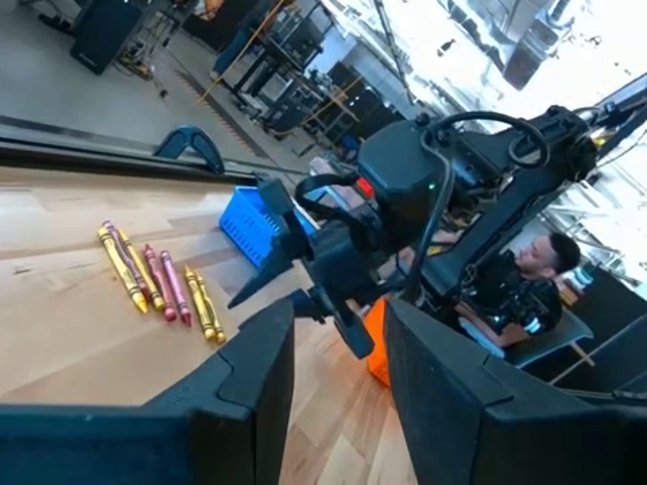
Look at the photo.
Operator: Which word, left or right, makes 'the yellow crayon at (105, 236) is not to the ___ of the gripper' false from the camera's view?
Robot: left
Operator: Which side of the image centre has room free of the red crayon at (157, 271), left or right?
Robot: right
Operator: Shifting the gripper to the camera's right: is that moving closer to the yellow crayon at (105, 236)?
Robot: no
